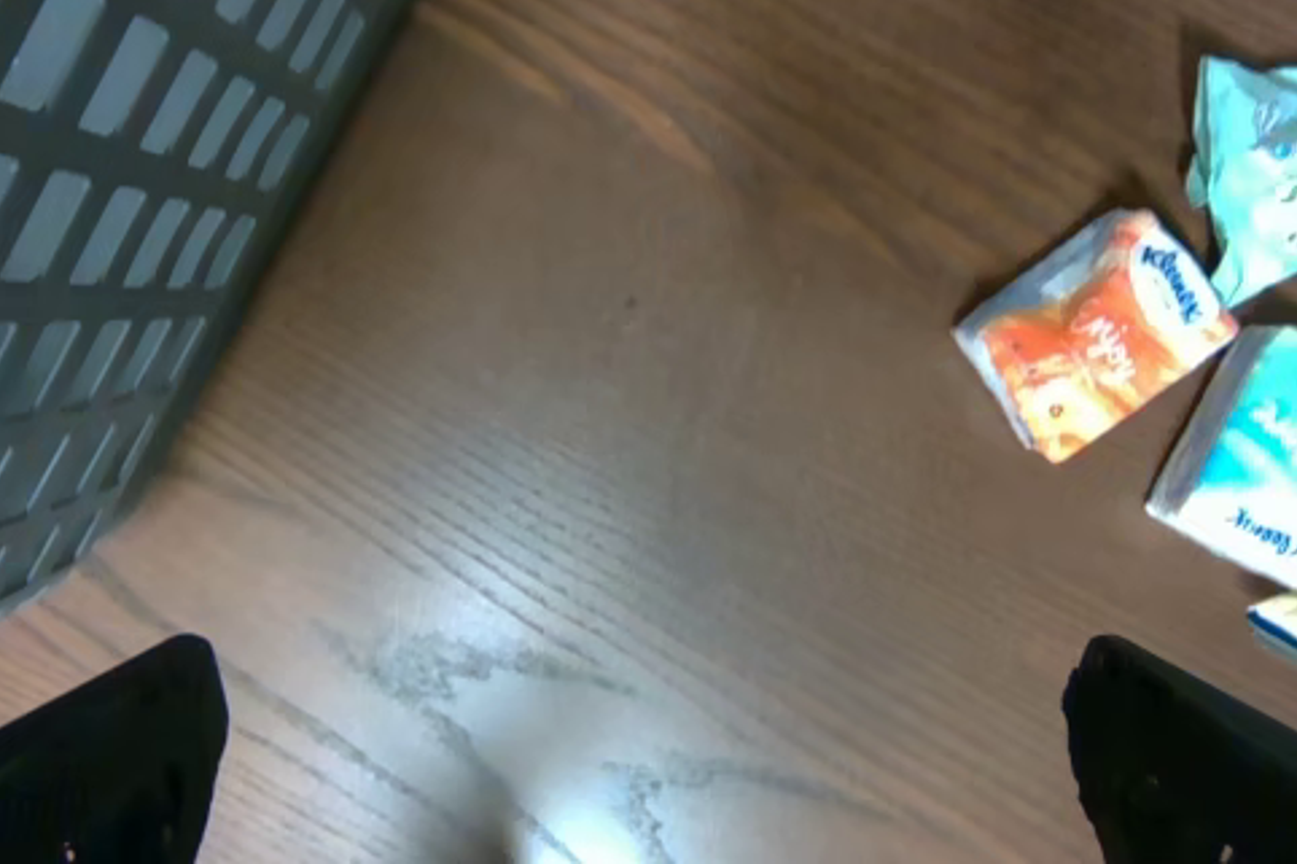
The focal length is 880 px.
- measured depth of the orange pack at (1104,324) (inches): 10.8
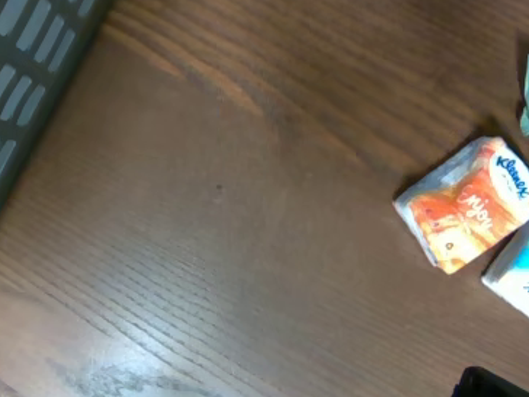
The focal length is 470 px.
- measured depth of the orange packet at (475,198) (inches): 10.7
